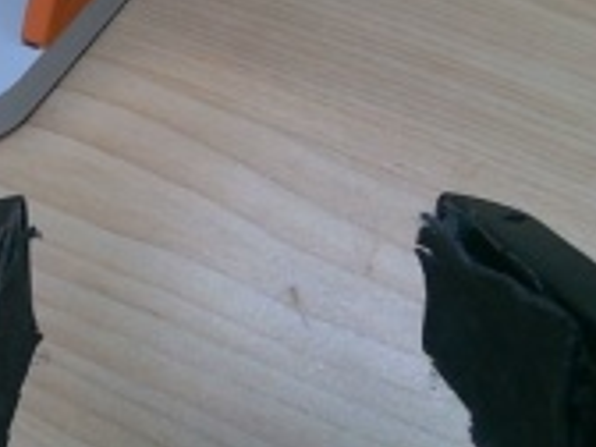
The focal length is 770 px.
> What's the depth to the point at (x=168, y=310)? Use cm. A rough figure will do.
16 cm, roughly.
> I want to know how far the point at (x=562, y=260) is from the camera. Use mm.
Roughly 86 mm.
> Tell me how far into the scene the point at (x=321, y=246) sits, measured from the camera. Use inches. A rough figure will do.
7 in or so.
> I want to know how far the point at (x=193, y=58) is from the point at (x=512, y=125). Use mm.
Around 81 mm, point to point.
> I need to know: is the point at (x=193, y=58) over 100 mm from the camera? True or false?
true
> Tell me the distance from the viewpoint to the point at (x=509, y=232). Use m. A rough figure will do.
The camera is 0.09 m from the point at (x=509, y=232).
